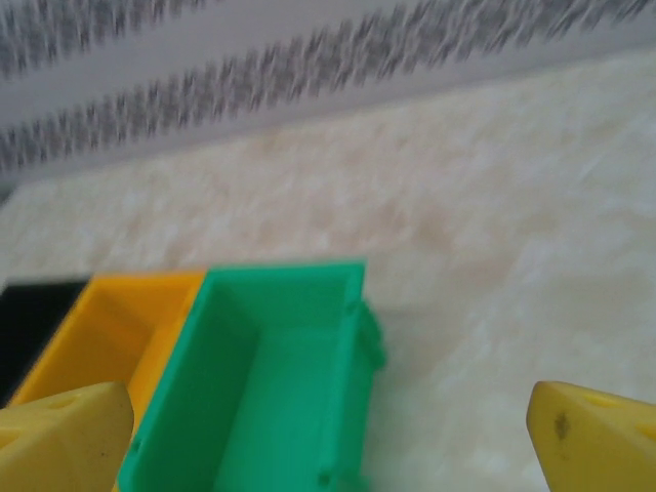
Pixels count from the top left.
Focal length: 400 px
Would you say the surface at (x=180, y=114) is behind the surface at (x=274, y=462), depth-wise, from the camera's view? True or false? Answer: true
Using depth, how far is the surface at (x=602, y=367) from the surface at (x=180, y=114), in centimeters? Answer: 55.8
Now find how far the surface at (x=289, y=275) is from the surface at (x=274, y=462). (Unit: centimeters) Answer: 12.5
Let me know the depth of the surface at (x=596, y=137). (Unit: centimeters) Answer: 35.1
Looking at this photo, what's the depth of the surface at (x=227, y=35), in centimeters? Answer: 46.7
